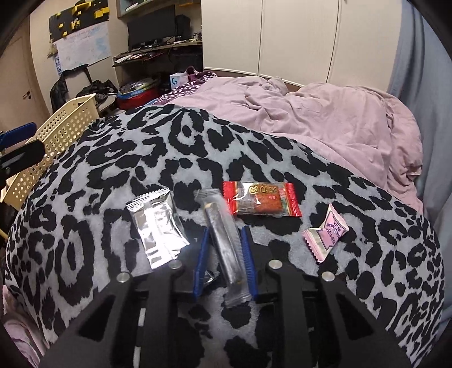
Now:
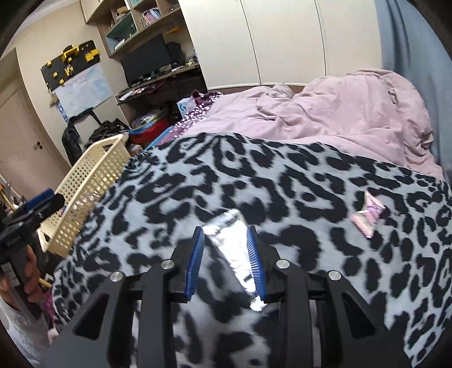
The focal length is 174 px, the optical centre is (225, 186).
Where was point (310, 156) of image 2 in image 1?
[274, 150]
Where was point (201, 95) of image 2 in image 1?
[195, 73]
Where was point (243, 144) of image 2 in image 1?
[204, 122]
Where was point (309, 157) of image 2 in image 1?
[272, 151]
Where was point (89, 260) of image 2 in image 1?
[35, 215]
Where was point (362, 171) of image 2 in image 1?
[332, 182]
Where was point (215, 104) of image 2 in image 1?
[206, 83]
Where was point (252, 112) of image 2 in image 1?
[238, 98]
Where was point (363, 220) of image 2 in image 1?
[317, 240]
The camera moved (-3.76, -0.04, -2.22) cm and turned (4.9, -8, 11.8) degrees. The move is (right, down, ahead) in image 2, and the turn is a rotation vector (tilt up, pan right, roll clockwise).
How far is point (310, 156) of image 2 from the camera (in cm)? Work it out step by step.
Same point in image 1: (274, 150)
Lens distortion: too large to triangulate
Estimated depth ~ 20.8 cm
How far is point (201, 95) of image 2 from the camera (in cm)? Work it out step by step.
Same point in image 1: (195, 73)
Lens distortion: too large to triangulate
Estimated depth ~ 121.6 cm
